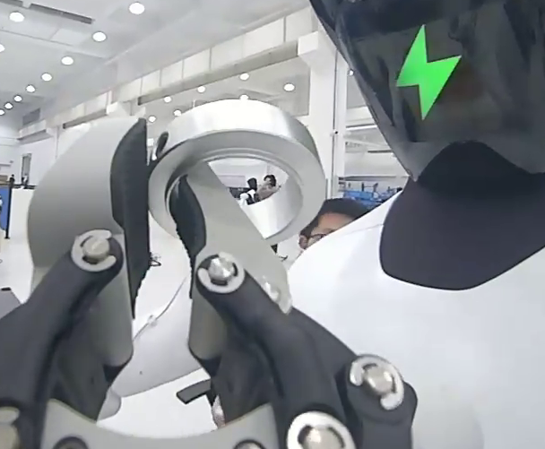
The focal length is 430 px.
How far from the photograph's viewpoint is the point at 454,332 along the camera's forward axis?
28.7cm

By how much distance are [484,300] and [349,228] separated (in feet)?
0.49

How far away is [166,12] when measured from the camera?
23.030ft

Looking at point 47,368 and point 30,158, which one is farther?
point 30,158

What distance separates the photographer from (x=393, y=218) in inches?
14.84

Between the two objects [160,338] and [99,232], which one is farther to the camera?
[160,338]

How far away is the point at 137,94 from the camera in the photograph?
816.8 centimetres

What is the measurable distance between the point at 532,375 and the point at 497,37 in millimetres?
188

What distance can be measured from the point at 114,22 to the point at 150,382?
8.06 m

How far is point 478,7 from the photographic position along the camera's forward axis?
270 mm

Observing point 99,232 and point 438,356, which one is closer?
point 99,232

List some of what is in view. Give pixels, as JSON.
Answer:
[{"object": "ring", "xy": [246, 133]}]

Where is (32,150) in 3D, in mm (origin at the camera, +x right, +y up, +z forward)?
(-4288, 1290, 6984)

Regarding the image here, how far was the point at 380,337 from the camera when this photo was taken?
306mm

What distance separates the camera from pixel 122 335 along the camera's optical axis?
91 millimetres

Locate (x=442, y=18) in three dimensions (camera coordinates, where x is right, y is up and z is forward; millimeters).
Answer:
(106, 129, 282)

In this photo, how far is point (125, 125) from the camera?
0.11 m

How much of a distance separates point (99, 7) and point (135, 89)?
6.265 ft
